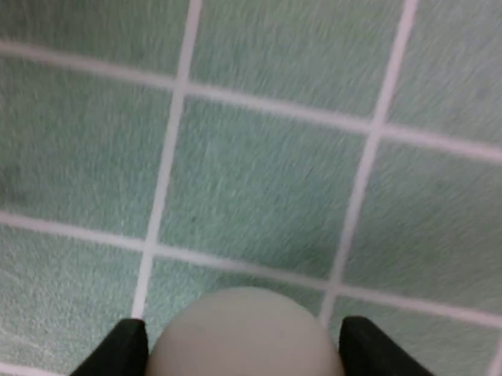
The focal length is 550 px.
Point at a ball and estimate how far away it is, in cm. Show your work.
Position in the image: (245, 370)
Opposite edges: (149, 356), (339, 356)
Apparent size = 339 - 149 = 190 px
Physical size ≈ 3.8 cm
Depth = focal length * physical size / apparent size = 550 * 3.8 / 190 = 11.0 cm
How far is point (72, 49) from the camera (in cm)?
12.9
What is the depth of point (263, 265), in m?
0.139
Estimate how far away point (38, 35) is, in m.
0.128
